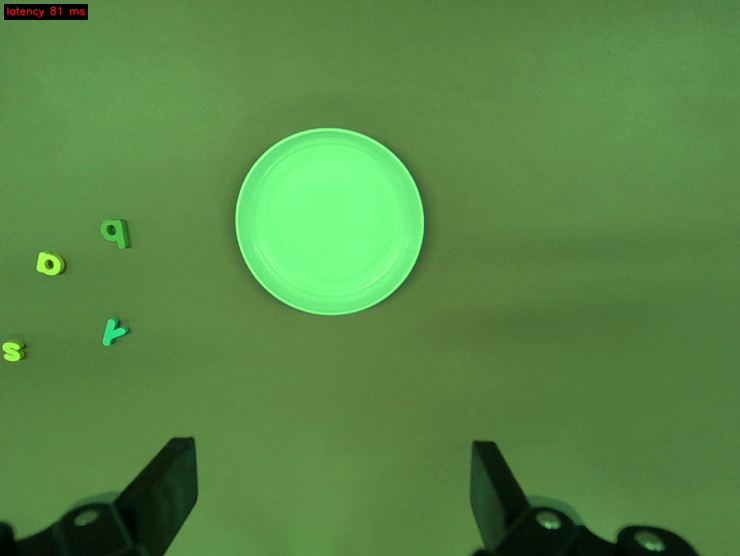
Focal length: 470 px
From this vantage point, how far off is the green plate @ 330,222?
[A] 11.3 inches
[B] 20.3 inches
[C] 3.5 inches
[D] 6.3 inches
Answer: B
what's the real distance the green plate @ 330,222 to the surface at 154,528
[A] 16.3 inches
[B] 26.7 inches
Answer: A
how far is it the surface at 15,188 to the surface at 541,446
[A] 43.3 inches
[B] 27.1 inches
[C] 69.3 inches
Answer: B
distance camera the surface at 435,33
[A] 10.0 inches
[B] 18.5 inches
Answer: B
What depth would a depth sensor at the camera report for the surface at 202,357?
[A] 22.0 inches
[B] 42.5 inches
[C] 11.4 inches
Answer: A
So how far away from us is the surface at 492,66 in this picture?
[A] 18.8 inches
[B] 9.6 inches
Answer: A
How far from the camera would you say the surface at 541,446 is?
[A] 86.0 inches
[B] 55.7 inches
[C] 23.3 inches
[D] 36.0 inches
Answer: C
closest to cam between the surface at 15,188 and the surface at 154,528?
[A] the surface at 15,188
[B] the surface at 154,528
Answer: B
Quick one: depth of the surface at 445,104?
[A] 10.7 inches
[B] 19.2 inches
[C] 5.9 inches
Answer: B
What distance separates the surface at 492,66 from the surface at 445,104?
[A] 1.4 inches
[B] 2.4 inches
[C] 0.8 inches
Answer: B
